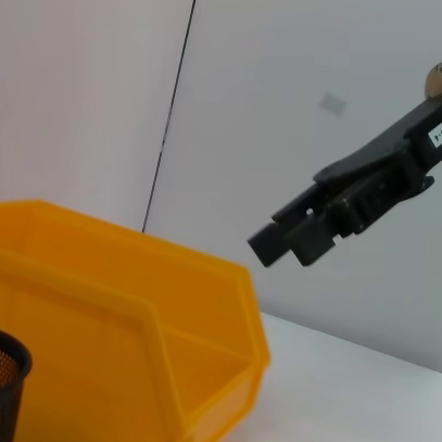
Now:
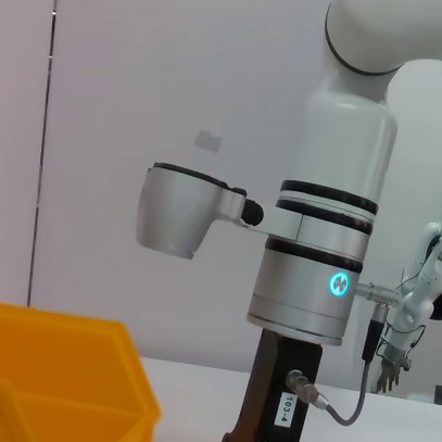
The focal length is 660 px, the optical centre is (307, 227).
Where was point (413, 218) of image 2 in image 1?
out of view
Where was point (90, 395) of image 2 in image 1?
[207, 332]
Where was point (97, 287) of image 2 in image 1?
[206, 231]
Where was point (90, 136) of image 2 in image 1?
[221, 84]
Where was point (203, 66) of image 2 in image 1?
[341, 27]
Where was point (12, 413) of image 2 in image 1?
[153, 334]
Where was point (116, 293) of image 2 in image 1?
[224, 240]
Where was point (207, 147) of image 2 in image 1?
[332, 109]
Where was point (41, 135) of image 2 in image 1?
[175, 77]
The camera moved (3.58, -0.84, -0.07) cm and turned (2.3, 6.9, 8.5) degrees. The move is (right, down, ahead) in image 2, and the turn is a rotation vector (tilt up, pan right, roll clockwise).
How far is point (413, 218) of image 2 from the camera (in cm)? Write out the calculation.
In image 1: out of view, so can't triangulate
Depth by eye ≈ 261.9 cm
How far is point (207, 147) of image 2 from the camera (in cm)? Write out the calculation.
In image 1: (332, 109)
Lens distortion: small
Without the rotation = (332, 109) rotated by (-2.3, -6.9, -8.5) degrees = (237, 139)
Shift in x = 237 - 207 = 30 px
Pixels from centre = 237 - 307 = -70 px
Depth = (focal length * move right - pixels from centre * move ahead) / shift = (660 * 3.58 - (-70) * (-0.07)) / 30 = (2362.8 - 4.9) / 30 = 2357.9 / 30 = 78.6 cm
